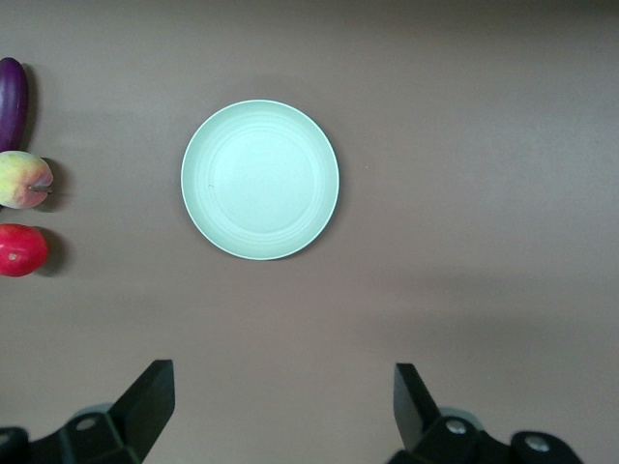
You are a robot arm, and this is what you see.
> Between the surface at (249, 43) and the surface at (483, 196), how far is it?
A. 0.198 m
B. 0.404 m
B
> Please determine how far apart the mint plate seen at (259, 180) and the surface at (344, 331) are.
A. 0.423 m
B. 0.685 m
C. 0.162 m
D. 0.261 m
D
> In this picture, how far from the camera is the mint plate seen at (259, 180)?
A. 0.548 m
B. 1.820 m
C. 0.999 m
A
